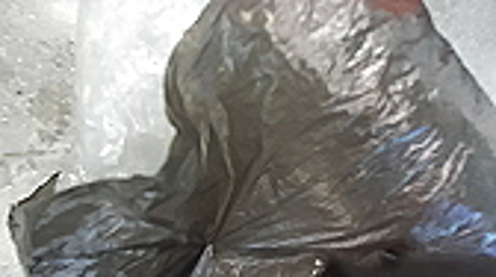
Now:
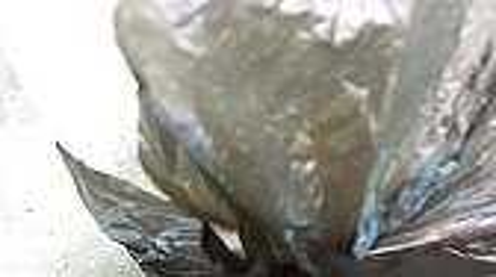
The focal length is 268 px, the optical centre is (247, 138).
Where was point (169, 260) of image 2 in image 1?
out of view
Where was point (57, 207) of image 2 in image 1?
out of view
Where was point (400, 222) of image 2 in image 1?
out of view
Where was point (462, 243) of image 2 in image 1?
out of view
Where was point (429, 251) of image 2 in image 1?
out of view
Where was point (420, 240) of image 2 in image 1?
out of view
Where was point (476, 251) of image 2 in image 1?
out of view
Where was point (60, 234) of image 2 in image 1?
out of view
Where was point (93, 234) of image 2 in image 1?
out of view
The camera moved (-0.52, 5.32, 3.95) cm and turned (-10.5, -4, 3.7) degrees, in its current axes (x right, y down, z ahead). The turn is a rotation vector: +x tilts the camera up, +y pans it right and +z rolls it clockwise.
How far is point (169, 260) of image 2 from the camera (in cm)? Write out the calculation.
Same point in image 1: out of view, so can't triangulate
Depth ~ 15.3 cm
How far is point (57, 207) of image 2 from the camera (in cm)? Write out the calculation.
Same point in image 1: out of view, so can't triangulate
Depth ~ 20.7 cm
